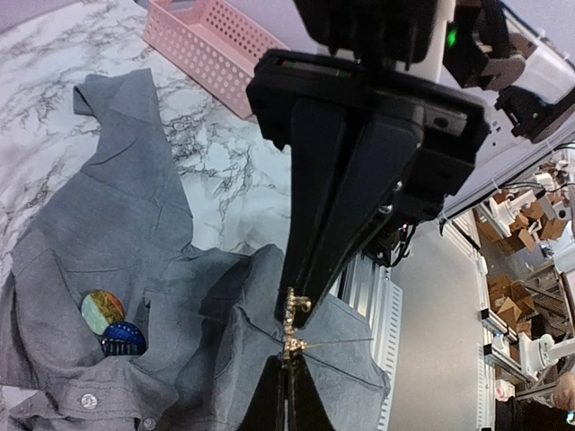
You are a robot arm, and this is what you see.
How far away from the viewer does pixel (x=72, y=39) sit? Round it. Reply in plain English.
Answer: Estimated at 15 inches.
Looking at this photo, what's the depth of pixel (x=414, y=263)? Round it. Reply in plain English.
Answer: Around 24 inches.
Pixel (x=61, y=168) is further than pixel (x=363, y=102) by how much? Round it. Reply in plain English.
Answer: Approximately 8 inches.
